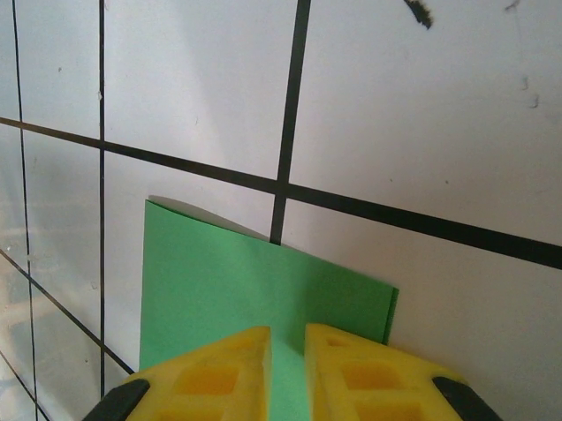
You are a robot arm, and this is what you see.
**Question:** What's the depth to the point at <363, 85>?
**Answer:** Estimated at 77mm.

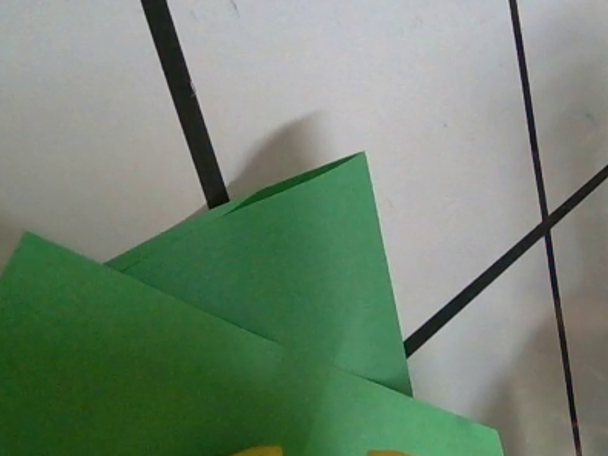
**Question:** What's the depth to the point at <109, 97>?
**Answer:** Estimated at 79mm.

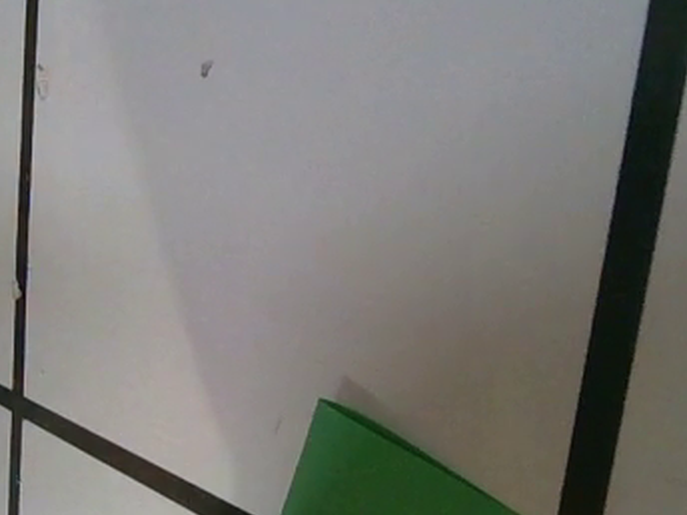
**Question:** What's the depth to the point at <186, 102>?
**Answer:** Estimated at 105mm.

